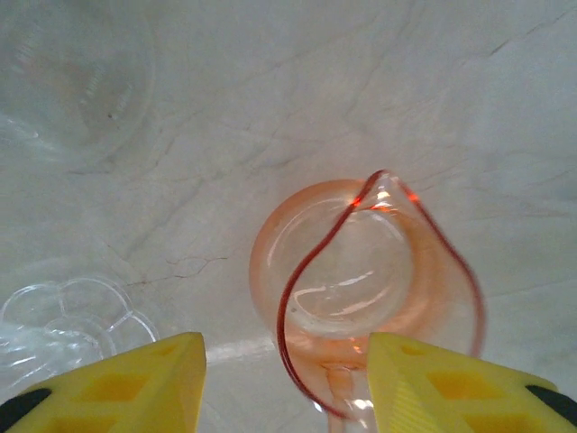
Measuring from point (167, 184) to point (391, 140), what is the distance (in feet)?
0.435

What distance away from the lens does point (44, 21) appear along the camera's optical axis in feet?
0.642

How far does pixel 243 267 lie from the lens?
0.210 m

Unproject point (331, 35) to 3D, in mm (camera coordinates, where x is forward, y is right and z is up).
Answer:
(199, 27, 103)

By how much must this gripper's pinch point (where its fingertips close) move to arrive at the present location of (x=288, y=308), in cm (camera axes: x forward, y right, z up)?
(12.0, 0.3, -1.9)

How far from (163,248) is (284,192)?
7.8cm

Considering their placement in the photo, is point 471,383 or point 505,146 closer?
point 471,383

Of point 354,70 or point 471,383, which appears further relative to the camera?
point 354,70

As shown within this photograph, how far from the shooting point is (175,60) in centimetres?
19.9

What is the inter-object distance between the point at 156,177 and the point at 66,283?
3.33 inches

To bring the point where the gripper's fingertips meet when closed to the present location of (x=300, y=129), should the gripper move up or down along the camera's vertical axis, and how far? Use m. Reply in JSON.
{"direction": "up", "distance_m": 0.086}

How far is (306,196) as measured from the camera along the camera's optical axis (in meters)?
0.206

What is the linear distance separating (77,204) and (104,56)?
0.282 ft

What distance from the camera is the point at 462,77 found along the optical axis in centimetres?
20.2

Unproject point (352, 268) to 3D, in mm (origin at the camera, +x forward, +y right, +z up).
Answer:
(211, 42, -30)

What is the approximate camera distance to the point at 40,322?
0.694 ft

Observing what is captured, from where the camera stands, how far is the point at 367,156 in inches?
8.08

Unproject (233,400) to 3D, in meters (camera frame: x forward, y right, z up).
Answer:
(0.218, -0.031, -0.113)

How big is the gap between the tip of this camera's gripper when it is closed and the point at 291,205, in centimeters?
12.2

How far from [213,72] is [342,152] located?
0.086 meters

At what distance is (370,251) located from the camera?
21.0cm

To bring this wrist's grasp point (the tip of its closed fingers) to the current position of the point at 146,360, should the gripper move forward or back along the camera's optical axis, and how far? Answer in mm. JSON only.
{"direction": "back", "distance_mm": 19}

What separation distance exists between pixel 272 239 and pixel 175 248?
0.058 m

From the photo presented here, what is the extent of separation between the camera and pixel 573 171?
208 millimetres
